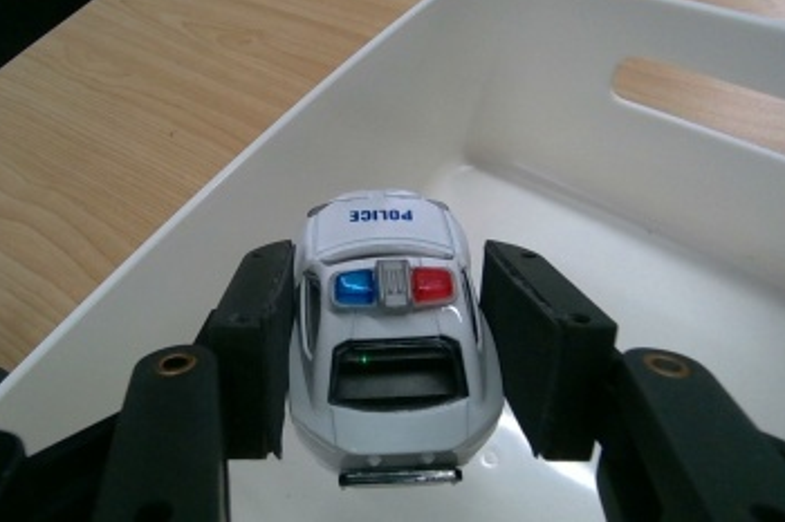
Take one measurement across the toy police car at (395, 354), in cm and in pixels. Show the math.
True size ~ 5.2 cm
Endpoints: (395, 191), (395, 469)
Size in pixels = 469 - 191 = 278 px
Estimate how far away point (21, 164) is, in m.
0.299
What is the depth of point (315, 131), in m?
0.164
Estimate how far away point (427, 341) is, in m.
0.078
